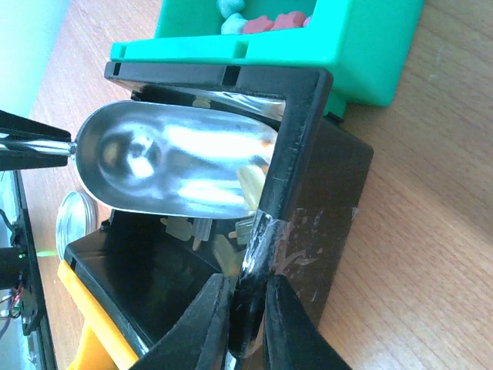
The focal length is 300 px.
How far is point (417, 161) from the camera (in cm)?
13.3
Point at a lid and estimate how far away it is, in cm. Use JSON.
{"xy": [75, 219], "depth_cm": 35.7}
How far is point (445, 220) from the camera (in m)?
0.124
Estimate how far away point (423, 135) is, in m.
0.133
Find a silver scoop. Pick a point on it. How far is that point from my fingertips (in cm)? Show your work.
Where the fingertips would meet: at (250, 291), depth: about 9.5 cm
Silver scoop: at (146, 157), depth: about 16.5 cm
Ahead = object depth - fingertip depth = 16.5 - 9.5 = 7.0 cm
Right of the fingertips: about -5.6 cm
Down from the fingertips: about -4.8 cm
Straight-line distance = sqrt(ahead^2 + right^2 + down^2) = sqrt(7.0^2 + (-5.6)^2 + (-4.8)^2) = 10.2 cm
